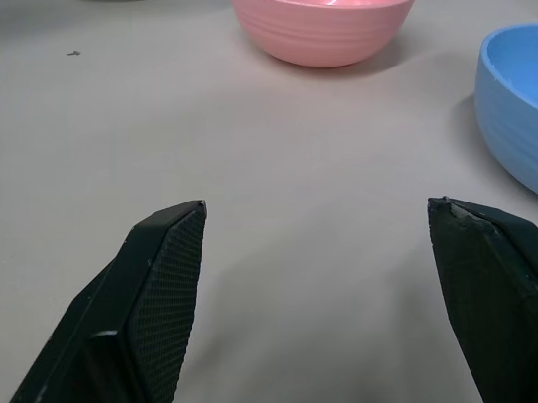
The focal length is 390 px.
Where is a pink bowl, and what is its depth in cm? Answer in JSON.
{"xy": [315, 23], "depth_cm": 22.6}
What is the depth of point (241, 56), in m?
0.291
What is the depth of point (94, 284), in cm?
6.4
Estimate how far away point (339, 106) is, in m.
0.247
